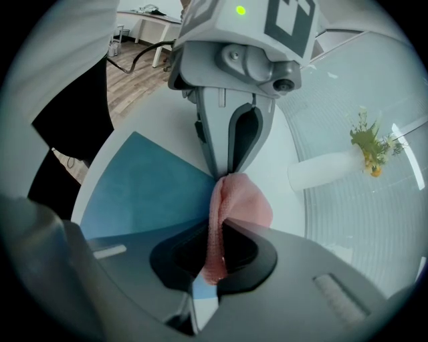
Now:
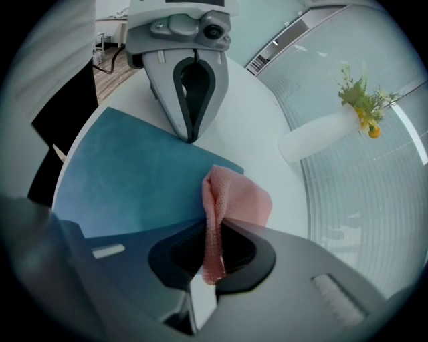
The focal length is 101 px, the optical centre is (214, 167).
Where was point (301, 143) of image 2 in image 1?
[308, 176]
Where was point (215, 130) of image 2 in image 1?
hidden
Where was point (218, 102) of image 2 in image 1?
[258, 152]
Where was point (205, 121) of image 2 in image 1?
[244, 169]
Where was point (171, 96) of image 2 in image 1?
[223, 148]
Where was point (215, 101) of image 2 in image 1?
[256, 152]
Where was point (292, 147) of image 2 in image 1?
[300, 178]
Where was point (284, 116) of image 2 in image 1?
[292, 139]
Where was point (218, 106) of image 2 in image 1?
[257, 156]
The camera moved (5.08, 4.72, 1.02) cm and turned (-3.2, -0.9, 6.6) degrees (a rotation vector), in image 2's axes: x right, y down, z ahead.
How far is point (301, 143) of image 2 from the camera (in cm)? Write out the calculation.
In image 1: (308, 176)
Lens distortion: too large to triangulate
Depth by eye ≈ 23.5 cm
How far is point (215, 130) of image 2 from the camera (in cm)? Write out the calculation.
In image 1: hidden, so can't triangulate
Depth by eye ≈ 16.7 cm
